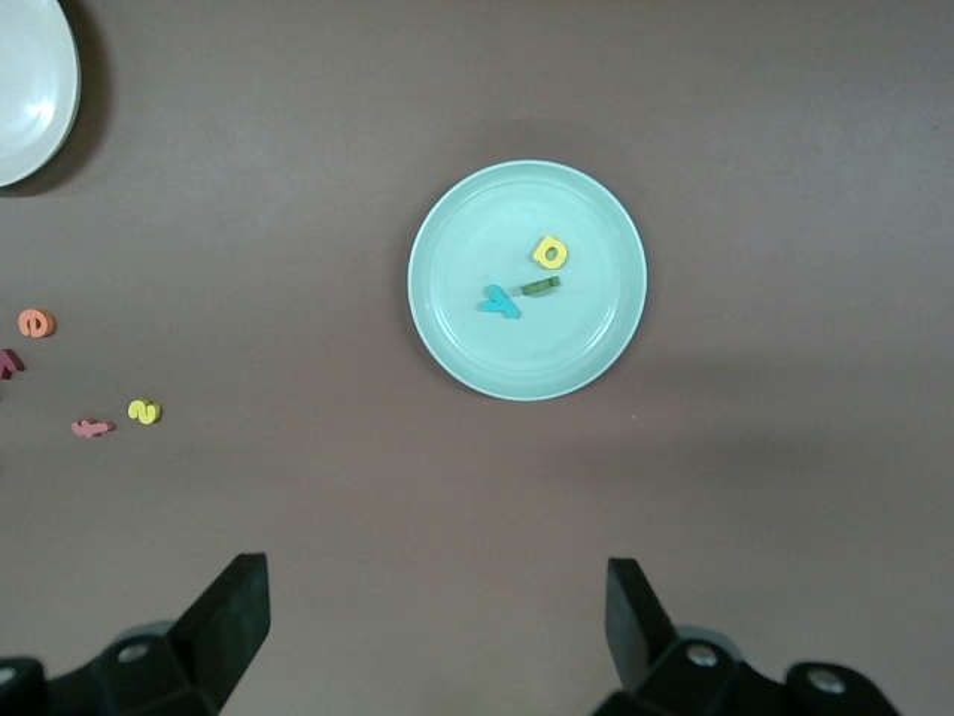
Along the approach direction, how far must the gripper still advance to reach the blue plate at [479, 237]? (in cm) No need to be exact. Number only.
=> 34
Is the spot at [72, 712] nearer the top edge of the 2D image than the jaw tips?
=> no
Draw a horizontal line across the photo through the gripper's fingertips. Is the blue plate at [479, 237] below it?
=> no
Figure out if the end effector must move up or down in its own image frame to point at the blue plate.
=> up
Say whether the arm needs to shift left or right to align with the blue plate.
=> right
